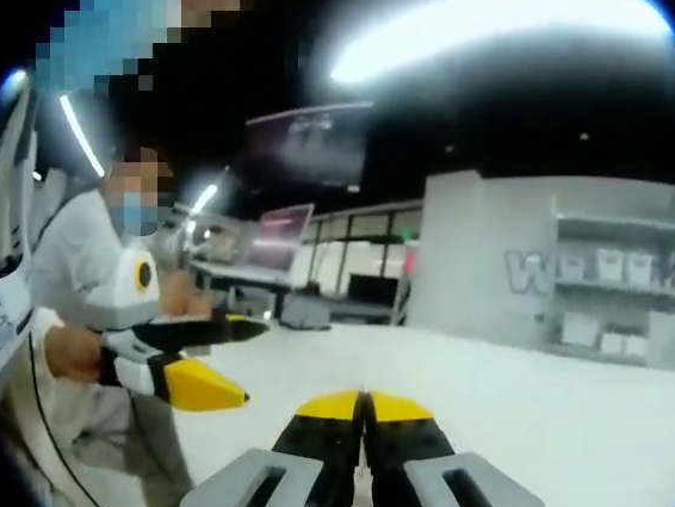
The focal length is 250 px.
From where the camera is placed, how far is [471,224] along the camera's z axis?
2717 mm

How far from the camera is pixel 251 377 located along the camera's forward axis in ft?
0.948

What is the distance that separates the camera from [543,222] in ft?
6.894

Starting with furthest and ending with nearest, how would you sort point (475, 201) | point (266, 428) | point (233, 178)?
point (475, 201), point (233, 178), point (266, 428)

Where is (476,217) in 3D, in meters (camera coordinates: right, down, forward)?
(1.648, -0.458, 2.695)

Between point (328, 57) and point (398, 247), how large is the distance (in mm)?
3171

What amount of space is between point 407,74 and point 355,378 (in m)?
2.418

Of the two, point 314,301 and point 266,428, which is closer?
point 266,428

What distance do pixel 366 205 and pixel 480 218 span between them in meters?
2.479

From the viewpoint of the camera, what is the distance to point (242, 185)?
922 millimetres

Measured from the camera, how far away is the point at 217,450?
0.130 meters

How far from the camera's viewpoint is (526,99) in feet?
4.790

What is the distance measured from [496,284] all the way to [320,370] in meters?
2.665

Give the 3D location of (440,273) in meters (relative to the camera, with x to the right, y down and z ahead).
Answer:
(1.224, 0.230, 2.835)

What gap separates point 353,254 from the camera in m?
4.896

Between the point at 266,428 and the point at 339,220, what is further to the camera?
the point at 339,220

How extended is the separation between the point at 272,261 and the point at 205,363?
1.815 ft

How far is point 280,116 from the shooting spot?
917 mm

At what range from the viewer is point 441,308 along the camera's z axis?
2.721 metres

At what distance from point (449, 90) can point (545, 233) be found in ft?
5.907

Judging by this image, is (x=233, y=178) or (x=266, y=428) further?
(x=233, y=178)

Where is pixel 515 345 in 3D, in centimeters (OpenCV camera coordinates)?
(184.4, 92.5, 202.7)

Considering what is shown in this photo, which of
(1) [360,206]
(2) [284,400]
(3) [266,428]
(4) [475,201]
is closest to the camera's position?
(3) [266,428]
